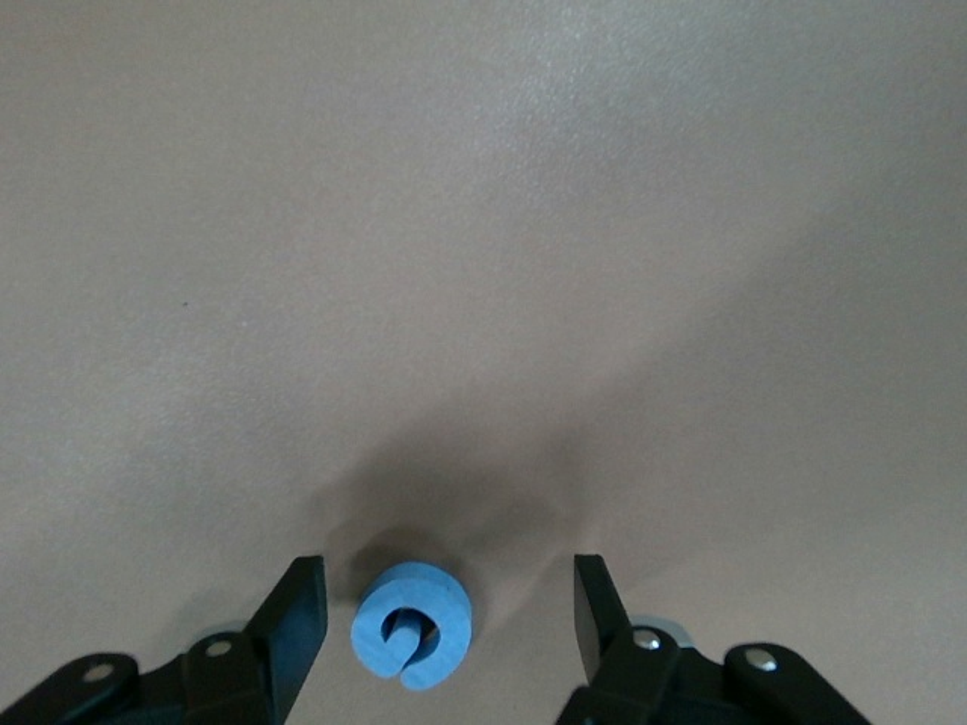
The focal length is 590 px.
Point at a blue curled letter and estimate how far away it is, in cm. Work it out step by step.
Location: (411, 626)
Edges: (393, 675), (438, 568)
Size in the image = sqrt((438 - 393)^2 + (675 - 568)^2) = 116 px
Physical size: about 2.9 cm
Depth = focal length * physical size / size in the image = 590 * 2.9 / 116 = 14.8 cm
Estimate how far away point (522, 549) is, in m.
0.163
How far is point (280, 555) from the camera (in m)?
0.161
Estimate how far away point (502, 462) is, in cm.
15.9
